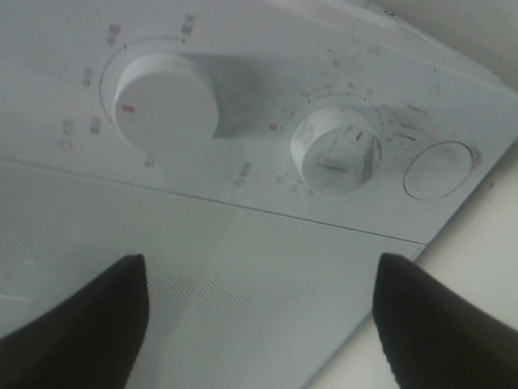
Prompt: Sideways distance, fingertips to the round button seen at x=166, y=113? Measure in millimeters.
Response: 32 left

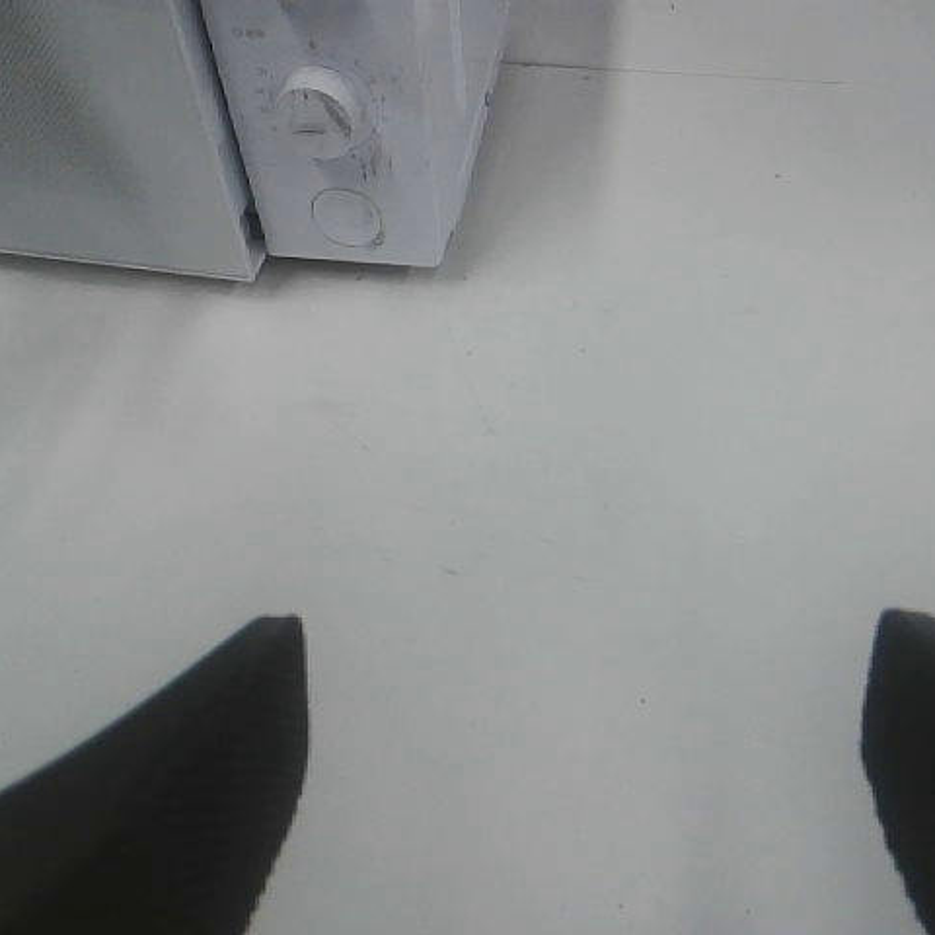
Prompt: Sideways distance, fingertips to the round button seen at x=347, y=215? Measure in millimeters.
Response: 113 left

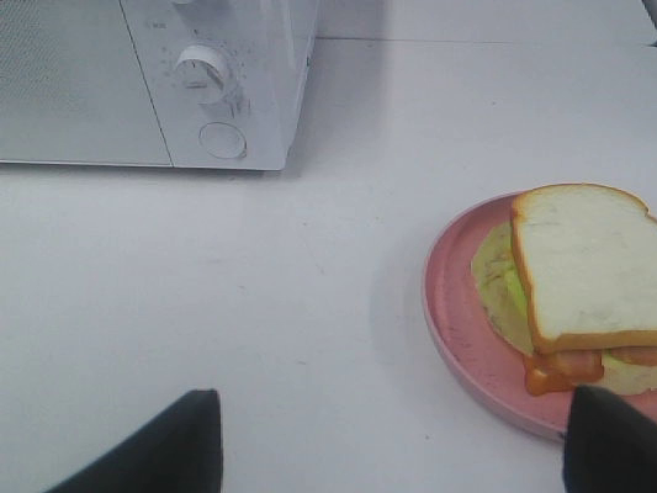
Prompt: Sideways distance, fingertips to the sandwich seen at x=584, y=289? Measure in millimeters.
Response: 127 right

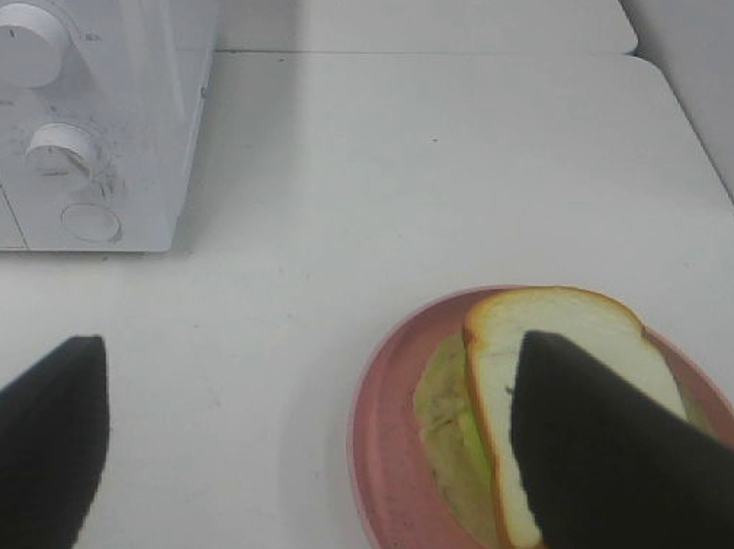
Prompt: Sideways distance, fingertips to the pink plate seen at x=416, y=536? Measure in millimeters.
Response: 57 right

